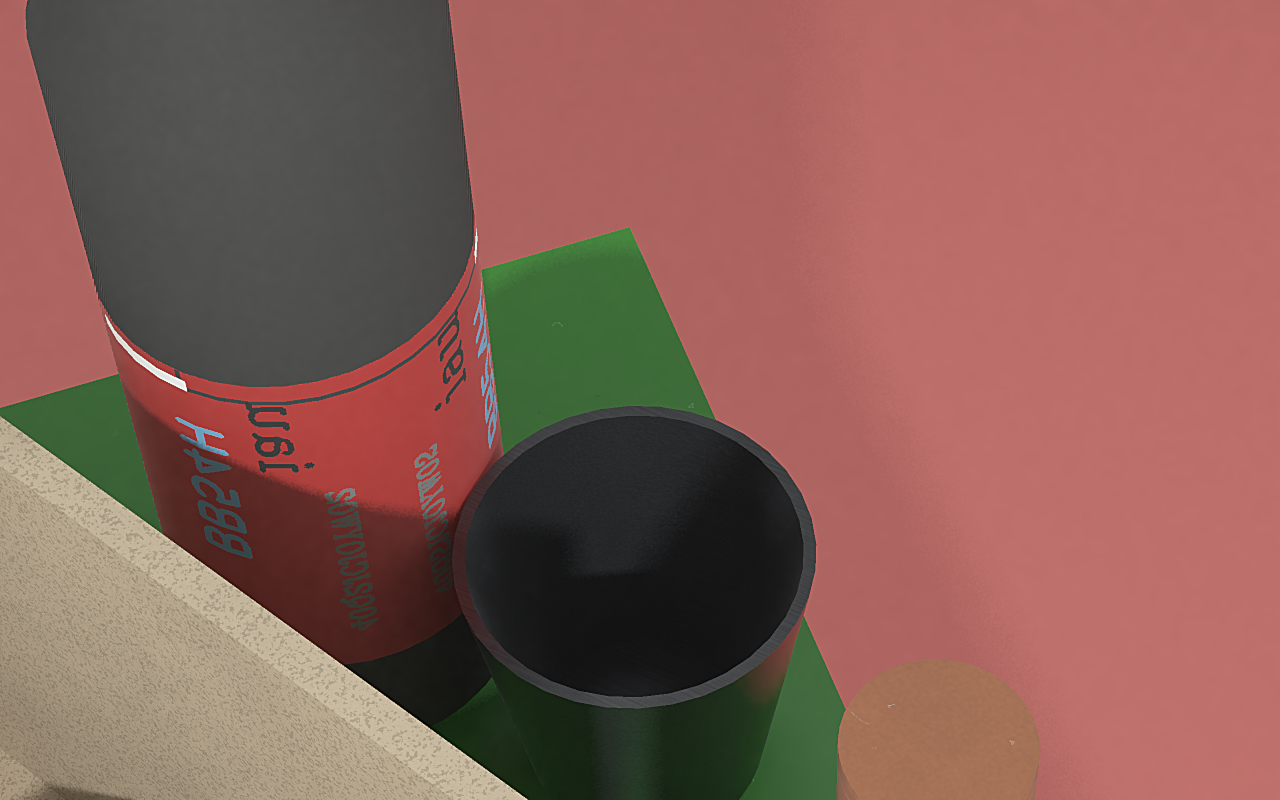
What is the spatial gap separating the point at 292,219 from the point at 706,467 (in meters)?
0.165

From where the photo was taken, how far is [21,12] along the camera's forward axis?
213.9cm

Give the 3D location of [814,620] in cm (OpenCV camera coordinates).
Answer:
(9.9, 12.6, 182.9)

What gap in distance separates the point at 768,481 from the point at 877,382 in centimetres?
115.8

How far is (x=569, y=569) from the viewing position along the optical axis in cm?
81.5

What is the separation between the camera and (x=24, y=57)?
211.4 cm

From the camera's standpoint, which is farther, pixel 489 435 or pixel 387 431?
pixel 489 435

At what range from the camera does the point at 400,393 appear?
0.723m

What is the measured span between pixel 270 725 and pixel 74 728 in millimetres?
117

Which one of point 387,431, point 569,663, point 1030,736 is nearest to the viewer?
point 1030,736

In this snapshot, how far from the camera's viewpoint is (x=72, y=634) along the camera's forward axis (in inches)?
28.42

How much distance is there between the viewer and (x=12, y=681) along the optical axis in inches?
30.74

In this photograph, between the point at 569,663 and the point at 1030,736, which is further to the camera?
the point at 569,663

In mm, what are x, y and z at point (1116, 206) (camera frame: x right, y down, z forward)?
(298, -121, 2004)

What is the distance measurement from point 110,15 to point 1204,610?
4.181 feet

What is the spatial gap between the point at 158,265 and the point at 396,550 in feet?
0.385

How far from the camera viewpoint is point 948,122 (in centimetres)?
205.1

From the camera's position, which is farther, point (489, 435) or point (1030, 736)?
point (489, 435)

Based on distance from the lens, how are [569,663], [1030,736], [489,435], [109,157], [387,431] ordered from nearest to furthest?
1. [1030,736]
2. [109,157]
3. [387,431]
4. [489,435]
5. [569,663]

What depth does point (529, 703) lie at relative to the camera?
29.67 inches

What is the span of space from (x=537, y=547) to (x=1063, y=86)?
1320mm

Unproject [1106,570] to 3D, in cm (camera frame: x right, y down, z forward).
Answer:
(26.8, 9.8, 184.2)

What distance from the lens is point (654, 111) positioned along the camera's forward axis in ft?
6.777
